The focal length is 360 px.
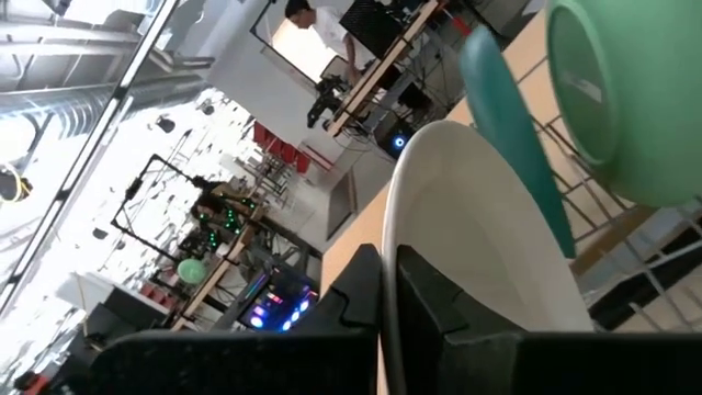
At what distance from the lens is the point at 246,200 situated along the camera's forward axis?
11.257 feet

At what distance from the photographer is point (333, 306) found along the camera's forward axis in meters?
0.067

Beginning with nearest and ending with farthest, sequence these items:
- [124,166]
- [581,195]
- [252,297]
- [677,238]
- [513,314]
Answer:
[513,314]
[677,238]
[581,195]
[252,297]
[124,166]

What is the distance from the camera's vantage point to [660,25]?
220 millimetres

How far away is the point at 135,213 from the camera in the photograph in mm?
3719

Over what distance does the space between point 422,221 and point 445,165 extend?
1.31 inches

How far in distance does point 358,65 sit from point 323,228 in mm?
2031

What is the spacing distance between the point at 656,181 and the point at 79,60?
15.001ft

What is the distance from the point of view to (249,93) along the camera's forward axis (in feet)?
15.857

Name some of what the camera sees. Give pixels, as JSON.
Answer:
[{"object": "person", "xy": [318, 23]}]

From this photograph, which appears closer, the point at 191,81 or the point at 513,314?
the point at 513,314

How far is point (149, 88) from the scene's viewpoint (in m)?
4.338

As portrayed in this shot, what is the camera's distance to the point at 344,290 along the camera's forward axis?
0.242 ft

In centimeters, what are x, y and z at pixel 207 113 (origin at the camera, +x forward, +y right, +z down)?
(481.3, -199.2, -119.5)

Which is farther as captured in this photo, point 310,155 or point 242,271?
point 310,155

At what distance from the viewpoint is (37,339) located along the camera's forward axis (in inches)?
141.46

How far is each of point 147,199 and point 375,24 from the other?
2.920 meters

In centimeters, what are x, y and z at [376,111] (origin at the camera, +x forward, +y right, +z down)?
(318.1, 20.4, -80.6)
